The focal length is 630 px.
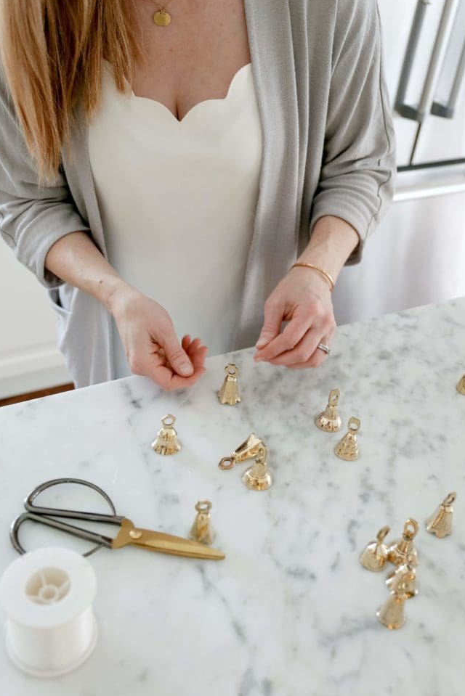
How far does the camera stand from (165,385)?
812mm

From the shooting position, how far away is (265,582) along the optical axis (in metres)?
0.62

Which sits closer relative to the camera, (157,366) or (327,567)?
(327,567)

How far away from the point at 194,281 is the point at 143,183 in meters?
0.21

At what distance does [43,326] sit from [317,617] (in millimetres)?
1516

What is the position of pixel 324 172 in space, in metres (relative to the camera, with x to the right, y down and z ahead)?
(0.16, -0.31, 1.11)

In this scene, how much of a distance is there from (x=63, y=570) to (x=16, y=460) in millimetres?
227

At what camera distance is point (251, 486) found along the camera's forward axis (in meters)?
0.71

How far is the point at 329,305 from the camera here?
3.06ft

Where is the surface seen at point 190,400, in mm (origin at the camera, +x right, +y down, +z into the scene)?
(-55, 69, 824)

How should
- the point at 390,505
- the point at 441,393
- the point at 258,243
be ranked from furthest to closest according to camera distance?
the point at 258,243 > the point at 441,393 > the point at 390,505

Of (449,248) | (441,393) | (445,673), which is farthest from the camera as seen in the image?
(449,248)

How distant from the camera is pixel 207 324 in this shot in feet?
3.96

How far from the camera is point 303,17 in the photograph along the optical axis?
0.93 m

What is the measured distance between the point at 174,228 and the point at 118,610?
658mm

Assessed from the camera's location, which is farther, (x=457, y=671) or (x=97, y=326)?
(x=97, y=326)

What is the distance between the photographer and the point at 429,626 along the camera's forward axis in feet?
1.99

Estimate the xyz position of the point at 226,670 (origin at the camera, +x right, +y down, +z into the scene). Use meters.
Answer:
(-0.01, 0.28, 0.55)

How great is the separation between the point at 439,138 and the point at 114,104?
1.29 m

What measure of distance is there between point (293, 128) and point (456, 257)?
147 centimetres

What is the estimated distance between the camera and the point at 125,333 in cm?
87

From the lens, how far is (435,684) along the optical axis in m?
0.56

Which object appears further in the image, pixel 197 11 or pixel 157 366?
pixel 197 11
